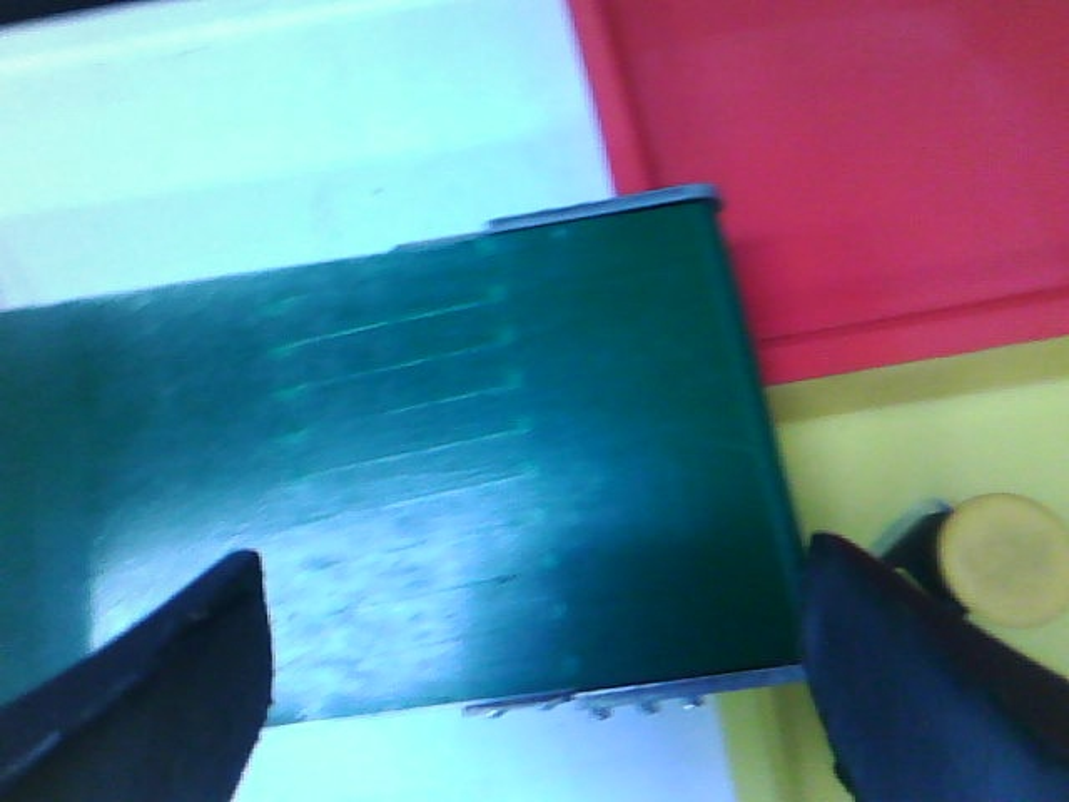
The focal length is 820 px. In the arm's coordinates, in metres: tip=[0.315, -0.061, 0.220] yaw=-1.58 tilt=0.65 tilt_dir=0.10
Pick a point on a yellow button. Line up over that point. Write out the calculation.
Yellow button: at (1004, 543)
Spot straight below the gripper: (587, 615)
Offset right in the picture ~ 0.120 m
Offset up in the picture ~ 0.019 m
Picture right, in the arm's axes = (cos(yaw), sin(yaw)) = (cos(-1.58), sin(-1.58)) = (-0.009, -1.000)
Picture up, in the arm's axes = (-sin(yaw), cos(yaw)) = (1.000, -0.009)
Move = offset right * picture right + offset up * picture up = 0.120 * (-0.009, -1.000) + 0.019 * (1.000, -0.009) = (0.018, -0.120) m
Goal = tip + move = (0.315, -0.061) + (0.018, -0.120) = (0.333, -0.181) m
Distance to move = sqrt(0.018**2 + (-0.120)**2) = 0.121 m
Lined up already (within 0.02 m)? 0.121 >= 0.02, so no
